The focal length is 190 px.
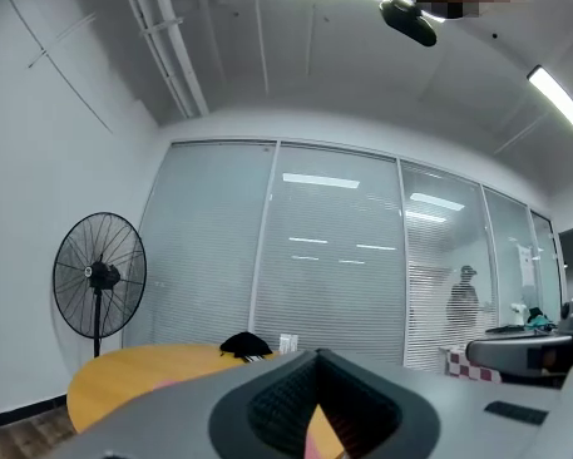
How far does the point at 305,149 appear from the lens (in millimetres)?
1566

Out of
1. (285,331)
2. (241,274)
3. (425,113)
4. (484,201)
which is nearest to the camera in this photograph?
(285,331)

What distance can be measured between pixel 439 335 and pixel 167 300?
1985mm

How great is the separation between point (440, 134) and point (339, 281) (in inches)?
81.06

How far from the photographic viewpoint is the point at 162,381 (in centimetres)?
42.0

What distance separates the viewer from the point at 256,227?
4.378 feet

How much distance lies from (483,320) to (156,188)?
299.7cm

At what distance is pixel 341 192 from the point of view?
1.410m

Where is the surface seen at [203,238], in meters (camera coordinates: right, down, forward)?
(-0.588, 0.056, 1.321)

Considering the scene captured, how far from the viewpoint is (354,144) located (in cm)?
156.1

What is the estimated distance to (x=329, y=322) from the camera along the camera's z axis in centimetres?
108.3

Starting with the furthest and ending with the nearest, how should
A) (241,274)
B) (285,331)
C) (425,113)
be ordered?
(425,113)
(241,274)
(285,331)

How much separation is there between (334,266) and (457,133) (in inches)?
91.26

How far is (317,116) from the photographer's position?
5.568ft

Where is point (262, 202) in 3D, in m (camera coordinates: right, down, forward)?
(-0.174, -0.197, 1.401)

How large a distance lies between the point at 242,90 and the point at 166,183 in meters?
1.261

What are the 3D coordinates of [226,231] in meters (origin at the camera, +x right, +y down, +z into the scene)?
(-0.423, 0.008, 1.334)

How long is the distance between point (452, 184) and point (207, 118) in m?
2.437

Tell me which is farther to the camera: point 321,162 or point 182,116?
point 182,116

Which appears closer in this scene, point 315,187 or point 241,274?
point 241,274

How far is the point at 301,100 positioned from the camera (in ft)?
5.850

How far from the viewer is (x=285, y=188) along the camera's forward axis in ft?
4.707
